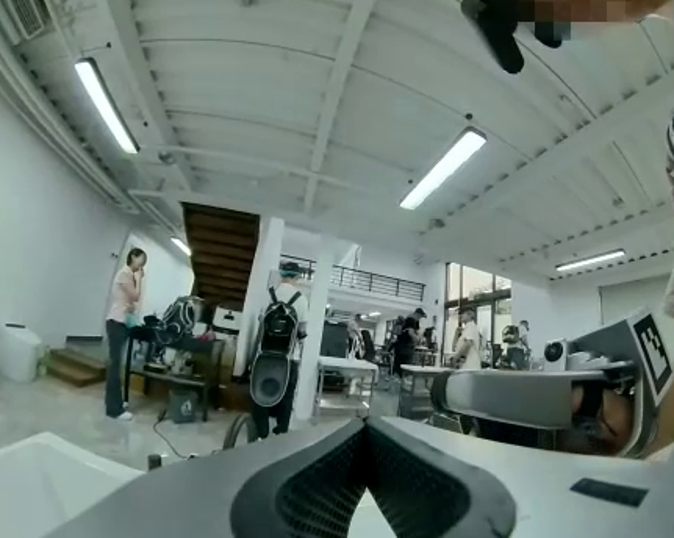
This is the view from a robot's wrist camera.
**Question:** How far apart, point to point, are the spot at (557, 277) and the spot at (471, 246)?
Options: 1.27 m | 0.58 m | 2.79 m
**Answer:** 2.79 m

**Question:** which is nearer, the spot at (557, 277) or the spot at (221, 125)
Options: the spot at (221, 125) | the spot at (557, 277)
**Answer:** the spot at (221, 125)

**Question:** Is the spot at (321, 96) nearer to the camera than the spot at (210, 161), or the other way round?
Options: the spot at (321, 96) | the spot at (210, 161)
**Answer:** the spot at (321, 96)

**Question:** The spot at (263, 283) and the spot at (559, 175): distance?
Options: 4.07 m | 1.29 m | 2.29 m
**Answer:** 4.07 m

